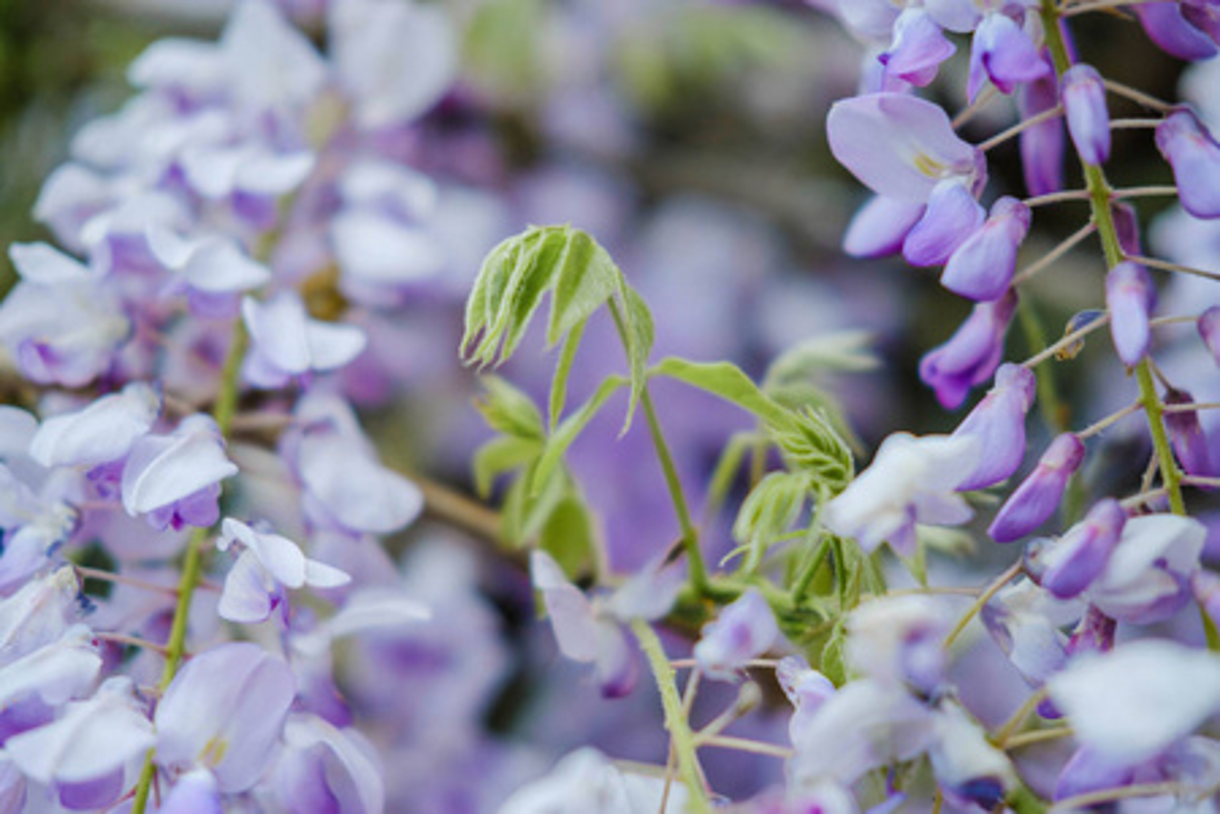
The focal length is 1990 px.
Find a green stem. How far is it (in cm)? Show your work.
Location: (671, 476)
Edge pixels: (611, 299), (706, 590)
Size in the image = sqrt((706 - 611)**2 + (590 - 299)**2) = 306 px
Physical size ~ 3.9 cm
Depth = focal length * physical size / size in the image = 1990 * 3.9 / 306 = 25.4 cm
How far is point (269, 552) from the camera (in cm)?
21.9
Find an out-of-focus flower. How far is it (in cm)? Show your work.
Location: (906, 492)
Edge pixels: (836, 533), (980, 446)
Size in the image = sqrt((980 - 836)**2 + (533 - 446)**2) = 168 px
Physical size ~ 1.8 cm
Depth = focal length * physical size / size in the image = 1990 * 1.8 / 168 = 21.3 cm
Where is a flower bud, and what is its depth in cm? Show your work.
Location: (1039, 489)
Edge pixels: (999, 541), (1077, 438)
Size in the image = sqrt((1077 - 999)**2 + (541 - 438)**2) = 129 px
Physical size ~ 1.4 cm
Depth = focal length * physical size / size in the image = 1990 * 1.4 / 129 = 21.6 cm
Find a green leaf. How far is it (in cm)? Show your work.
Location: (725, 386)
Edge pixels: (662, 359), (790, 416)
Size in the image = sqrt((790 - 662)**2 + (416 - 359)**2) = 140 px
Physical size ~ 1.7 cm
Depth = focal length * physical size / size in the image = 1990 * 1.7 / 140 = 24.2 cm
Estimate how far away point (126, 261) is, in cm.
26.7
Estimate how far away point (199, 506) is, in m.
0.23
